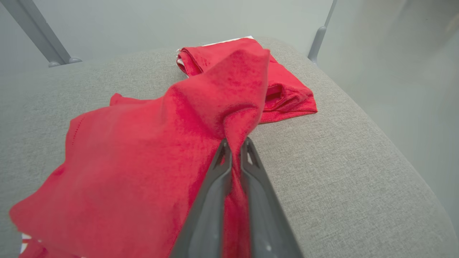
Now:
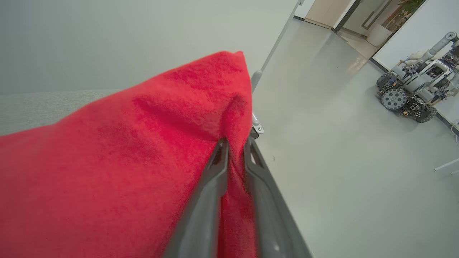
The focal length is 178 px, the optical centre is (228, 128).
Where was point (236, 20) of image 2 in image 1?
out of view
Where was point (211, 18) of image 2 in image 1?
out of view
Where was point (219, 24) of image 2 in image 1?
out of view
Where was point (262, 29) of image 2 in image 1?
out of view
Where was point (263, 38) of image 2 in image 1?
out of view
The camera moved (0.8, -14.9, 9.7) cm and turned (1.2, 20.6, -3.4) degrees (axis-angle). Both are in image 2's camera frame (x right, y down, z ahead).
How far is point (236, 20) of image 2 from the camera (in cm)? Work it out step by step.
Match in image 1: out of view, so can't triangulate
Depth ≈ 54.0 cm
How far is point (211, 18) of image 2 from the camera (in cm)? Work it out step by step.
Match in image 1: out of view, so can't triangulate
Depth ≈ 49.0 cm
